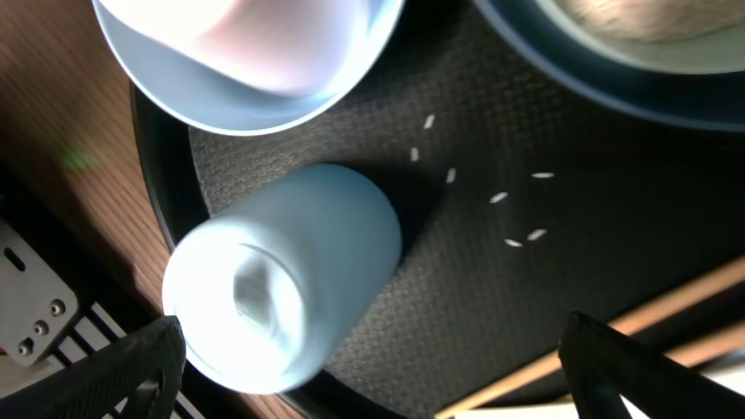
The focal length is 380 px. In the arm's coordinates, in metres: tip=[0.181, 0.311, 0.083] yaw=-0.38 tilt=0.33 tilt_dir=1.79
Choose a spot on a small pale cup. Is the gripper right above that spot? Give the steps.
Small pale cup: pixel (279, 290)
Spot straight below the gripper: (405, 252)
Gap right in the image ≈ -0.027 m
Gap up in the image ≈ 0.009 m, ignoring height (the point only appears below the landing spot because of the viewpoint)
Image right, in the arm's axes = (cos(yaw), sin(yaw)) = (cos(-0.38), sin(-0.38)) = (0.929, -0.371)
Image up, in the arm's axes = (-sin(yaw), cos(yaw)) = (0.371, 0.929)
Move = gap right · image right + gap up · image up = -0.027 · (0.929, -0.371) + 0.009 · (0.371, 0.929) = (-0.022, 0.018) m
Goal = tip + move = (0.181, 0.311) + (-0.022, 0.018) = (0.159, 0.329) m
Length of the move = √((-0.022)² + 0.018²) = 0.028 m
Lined up (within 0.02 m)? 0.028 ≥ 0.02, so no
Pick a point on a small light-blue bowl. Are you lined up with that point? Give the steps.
Small light-blue bowl: pixel (219, 99)
Spot straight below the gripper: (405, 252)
Gap right in the image ≈ -0.073 m
Gap up in the image ≈ 0.070 m
Image right, in the arm's axes = (cos(yaw), sin(yaw)) = (cos(-0.38), sin(-0.38)) = (0.929, -0.371)
Image up, in the arm's axes = (-sin(yaw), cos(yaw)) = (0.371, 0.929)
Move = gap right · image right + gap up · image up = -0.073 · (0.929, -0.371) + 0.070 · (0.371, 0.929) = (-0.042, 0.092) m
Goal = tip + move = (0.181, 0.311) + (-0.042, 0.092) = (0.139, 0.403) m
Length of the move = √((-0.042)² + 0.092²) = 0.101 m
Lined up (within 0.02 m)? 0.101 ≥ 0.02, so no
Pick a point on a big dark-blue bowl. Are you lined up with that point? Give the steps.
Big dark-blue bowl: pixel (652, 58)
Spot straight below the gripper: (405, 252)
Gap right in the image ≈ 0.093 m
Gap up in the image ≈ 0.083 m
Image right, in the arm's axes = (cos(yaw), sin(yaw)) = (cos(-0.38), sin(-0.38)) = (0.929, -0.371)
Image up, in the arm's axes = (-sin(yaw), cos(yaw)) = (0.371, 0.929)
Move = gap right · image right + gap up · image up = 0.093 · (0.929, -0.371) + 0.083 · (0.371, 0.929) = (0.117, 0.043) m
Goal = tip + move = (0.181, 0.311) + (0.117, 0.043) = (0.298, 0.354) m
Length of the move = √(0.117² + 0.043²) = 0.125 m
Lined up (within 0.02 m)? 0.125 ≥ 0.02, so no
